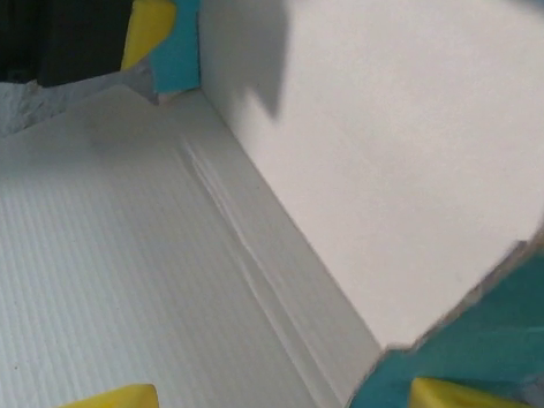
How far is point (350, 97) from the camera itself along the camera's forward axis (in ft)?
0.445

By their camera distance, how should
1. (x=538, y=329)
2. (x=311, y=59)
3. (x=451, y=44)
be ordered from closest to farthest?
(x=538, y=329)
(x=451, y=44)
(x=311, y=59)

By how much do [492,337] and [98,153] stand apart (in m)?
0.222

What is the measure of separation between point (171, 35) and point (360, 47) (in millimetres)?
139

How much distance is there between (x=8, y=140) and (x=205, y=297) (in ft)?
0.525

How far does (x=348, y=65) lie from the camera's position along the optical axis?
0.131 metres

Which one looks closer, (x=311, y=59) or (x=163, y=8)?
(x=311, y=59)

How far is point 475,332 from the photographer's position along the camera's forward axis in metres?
0.074

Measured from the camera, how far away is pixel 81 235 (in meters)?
0.216

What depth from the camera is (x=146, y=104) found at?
0.265 m

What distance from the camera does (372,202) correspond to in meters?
0.142

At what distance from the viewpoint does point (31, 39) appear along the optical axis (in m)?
0.191

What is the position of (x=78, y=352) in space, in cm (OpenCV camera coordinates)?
(-8.0, 6.1, 18.2)

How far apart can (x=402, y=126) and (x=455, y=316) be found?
0.059 meters

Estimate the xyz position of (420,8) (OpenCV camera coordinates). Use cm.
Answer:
(3.2, -4.2, 10.0)

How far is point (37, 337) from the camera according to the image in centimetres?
18.8

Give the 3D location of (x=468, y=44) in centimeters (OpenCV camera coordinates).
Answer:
(3.9, -3.1, 9.0)

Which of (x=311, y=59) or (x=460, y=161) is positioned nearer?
(x=460, y=161)

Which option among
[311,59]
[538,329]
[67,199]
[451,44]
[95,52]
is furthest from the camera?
[67,199]

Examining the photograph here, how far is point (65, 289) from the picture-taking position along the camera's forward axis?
0.200 m

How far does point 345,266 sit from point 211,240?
65mm

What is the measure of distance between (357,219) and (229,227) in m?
0.074

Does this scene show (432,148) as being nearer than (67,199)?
Yes
